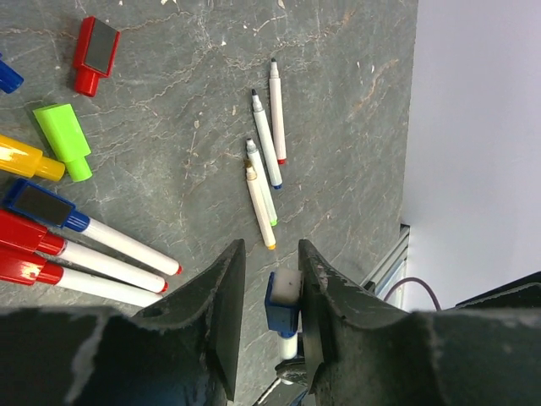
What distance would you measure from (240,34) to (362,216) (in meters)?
0.33

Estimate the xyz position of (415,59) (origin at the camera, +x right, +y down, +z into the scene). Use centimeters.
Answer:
(25.5, -26.1, 59.8)

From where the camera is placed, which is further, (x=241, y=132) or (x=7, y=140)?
(x=241, y=132)

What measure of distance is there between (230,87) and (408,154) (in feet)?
1.72

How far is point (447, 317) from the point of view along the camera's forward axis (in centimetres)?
3.4

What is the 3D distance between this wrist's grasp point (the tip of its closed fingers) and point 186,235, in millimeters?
96

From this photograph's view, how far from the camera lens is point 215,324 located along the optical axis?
7.0 cm

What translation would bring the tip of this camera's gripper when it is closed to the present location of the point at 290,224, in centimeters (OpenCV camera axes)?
(1.7, 0.3, 18.1)

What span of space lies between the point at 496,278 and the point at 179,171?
2.240ft

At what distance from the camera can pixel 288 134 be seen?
0.30 m

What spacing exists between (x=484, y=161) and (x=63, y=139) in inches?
25.63

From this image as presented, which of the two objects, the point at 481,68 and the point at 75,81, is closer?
the point at 75,81

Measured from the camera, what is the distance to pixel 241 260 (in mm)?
123

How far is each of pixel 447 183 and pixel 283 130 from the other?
48.9 centimetres

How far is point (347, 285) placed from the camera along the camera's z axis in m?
0.09

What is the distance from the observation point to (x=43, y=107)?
0.477ft

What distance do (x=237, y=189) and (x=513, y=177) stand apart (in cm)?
54.8

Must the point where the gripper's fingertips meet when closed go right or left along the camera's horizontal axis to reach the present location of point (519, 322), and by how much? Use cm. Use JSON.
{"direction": "right", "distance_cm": 2.7}

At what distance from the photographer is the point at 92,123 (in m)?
0.16

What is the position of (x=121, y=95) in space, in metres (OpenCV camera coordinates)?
(-0.082, -0.057, 0.173)

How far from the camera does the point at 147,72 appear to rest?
183 mm

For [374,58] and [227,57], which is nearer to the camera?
[227,57]

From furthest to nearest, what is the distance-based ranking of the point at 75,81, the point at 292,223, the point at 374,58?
the point at 374,58, the point at 292,223, the point at 75,81

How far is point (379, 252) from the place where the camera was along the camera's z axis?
581 mm

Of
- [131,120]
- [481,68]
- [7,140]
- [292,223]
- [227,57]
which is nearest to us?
[7,140]

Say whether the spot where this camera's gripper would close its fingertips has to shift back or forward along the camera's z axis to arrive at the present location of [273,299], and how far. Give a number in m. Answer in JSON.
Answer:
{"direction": "back", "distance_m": 0.037}

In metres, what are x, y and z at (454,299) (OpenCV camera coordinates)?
(0.387, 0.211, 0.709)
